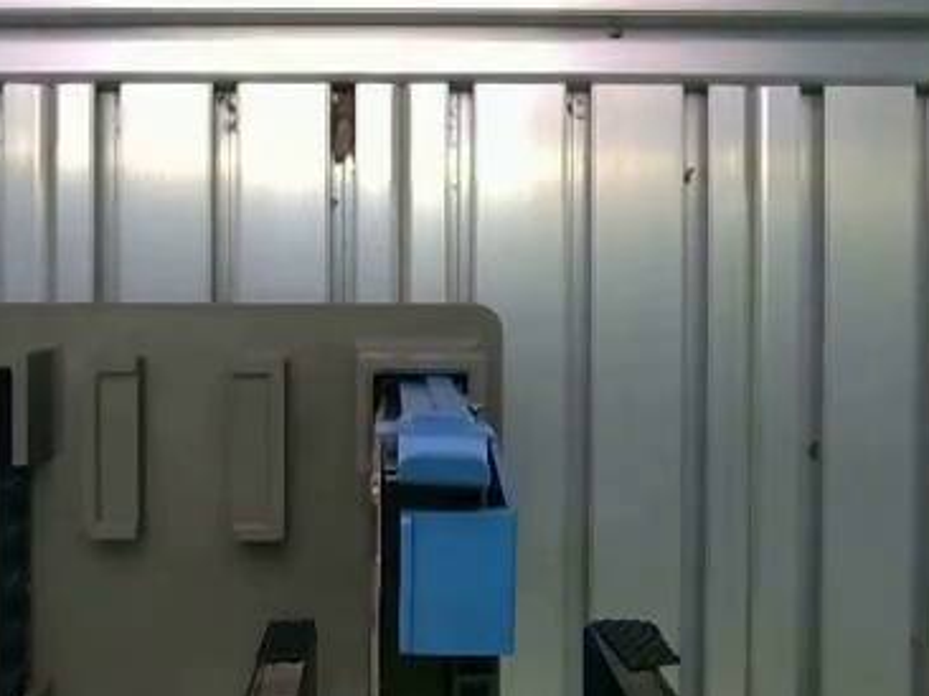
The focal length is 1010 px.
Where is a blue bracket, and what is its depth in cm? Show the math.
Position in the image: (455, 605)
Edge pixels: (399, 523), (512, 511)
Span in the image = √((512 − 399)² + (523 − 511)²) = 114 px
Actual span ≈ 2.1 cm
Depth = focal length × actual span ÷ span in the image = 1010 × 2.1 ÷ 114 = 18.6 cm
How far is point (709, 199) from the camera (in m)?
0.343
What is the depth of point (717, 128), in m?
0.343
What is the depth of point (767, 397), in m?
0.344
